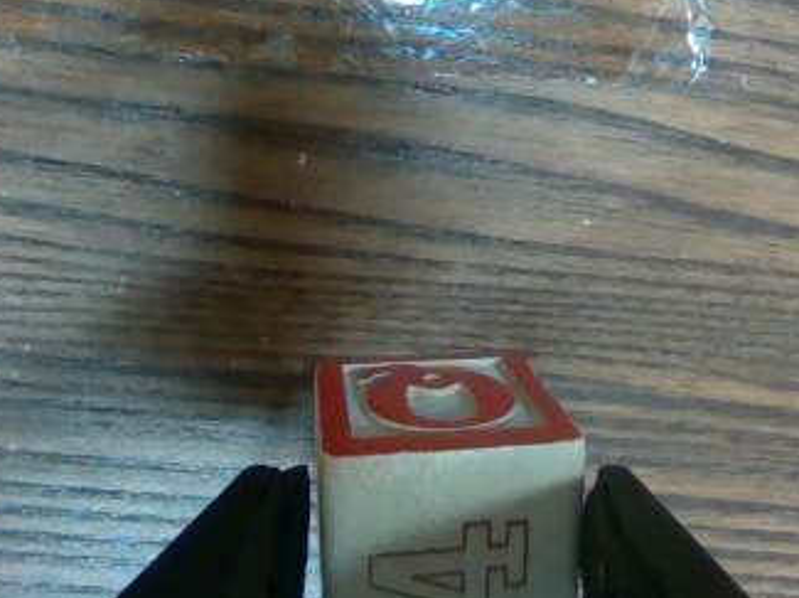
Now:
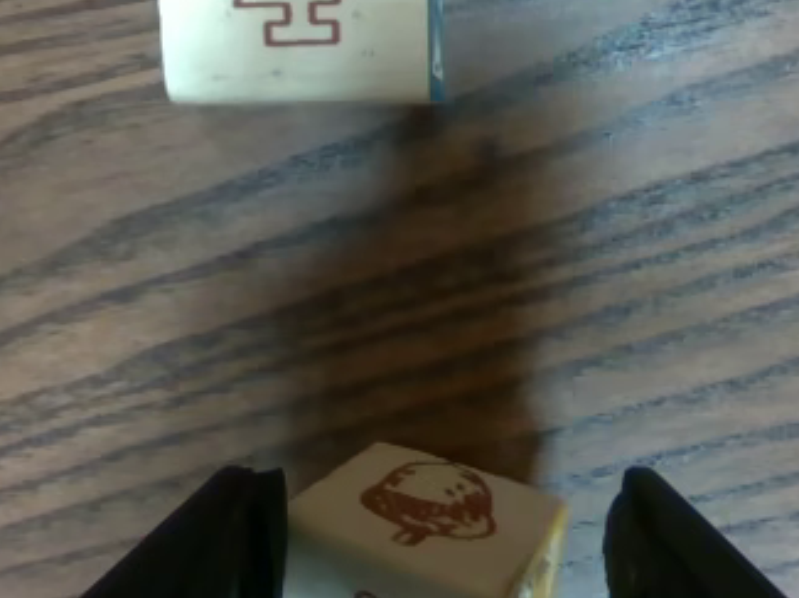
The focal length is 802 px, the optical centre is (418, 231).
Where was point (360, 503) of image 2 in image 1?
moved
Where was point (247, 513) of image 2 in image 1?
on the gripper
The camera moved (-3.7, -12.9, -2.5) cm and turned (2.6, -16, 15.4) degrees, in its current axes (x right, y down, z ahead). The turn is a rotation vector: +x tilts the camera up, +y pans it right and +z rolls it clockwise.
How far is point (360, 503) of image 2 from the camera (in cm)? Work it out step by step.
Match in image 1: it moved, so can't triangulate
Depth by eye ≈ 9.6 cm
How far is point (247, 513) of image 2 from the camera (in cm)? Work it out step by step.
Match in image 1: it moves with the camera, so can't triangulate
Depth by eye ≈ 8.5 cm
